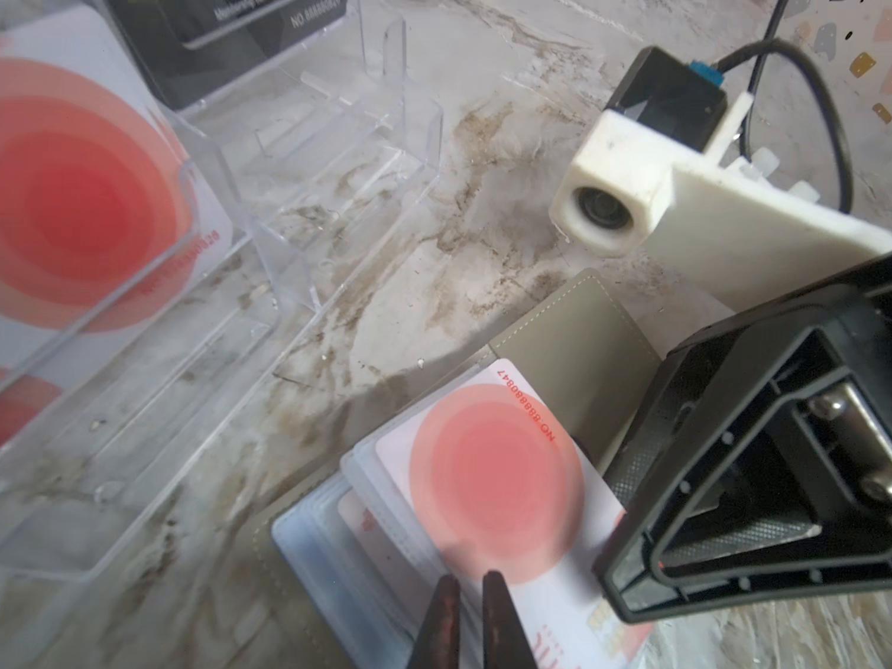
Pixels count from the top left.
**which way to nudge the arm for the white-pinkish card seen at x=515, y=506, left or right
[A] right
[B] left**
[A]

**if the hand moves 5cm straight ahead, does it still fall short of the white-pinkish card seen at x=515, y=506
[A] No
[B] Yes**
[A]

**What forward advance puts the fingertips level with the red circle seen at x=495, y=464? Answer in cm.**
2.7cm

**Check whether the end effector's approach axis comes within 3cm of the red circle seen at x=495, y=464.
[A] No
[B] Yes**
[B]

